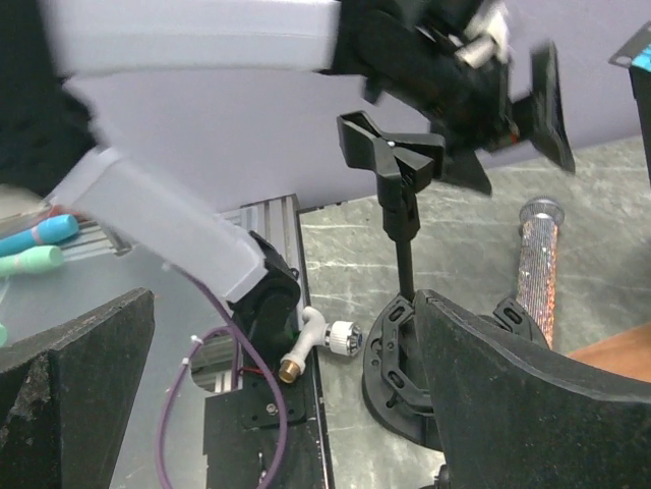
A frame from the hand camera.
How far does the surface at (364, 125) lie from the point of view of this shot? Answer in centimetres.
29.1 centimetres

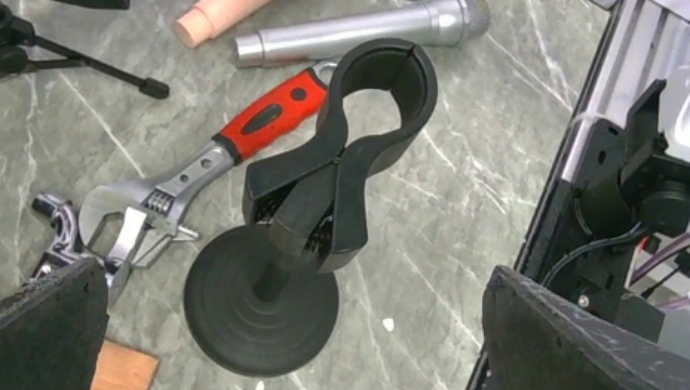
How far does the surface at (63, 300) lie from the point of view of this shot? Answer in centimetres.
12.1 centimetres

